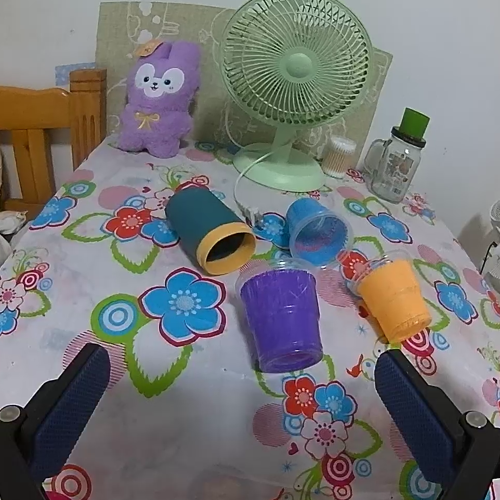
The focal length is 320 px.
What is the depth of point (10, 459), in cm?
4.6
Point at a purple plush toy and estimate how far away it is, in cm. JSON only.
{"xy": [162, 82], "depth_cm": 49.0}
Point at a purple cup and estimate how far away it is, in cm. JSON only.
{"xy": [278, 294], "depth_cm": 25.5}
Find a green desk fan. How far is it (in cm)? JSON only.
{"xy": [295, 52], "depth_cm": 35.4}
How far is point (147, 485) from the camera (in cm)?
17.3
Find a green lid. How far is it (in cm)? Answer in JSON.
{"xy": [413, 122], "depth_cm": 49.4}
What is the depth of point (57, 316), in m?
0.265
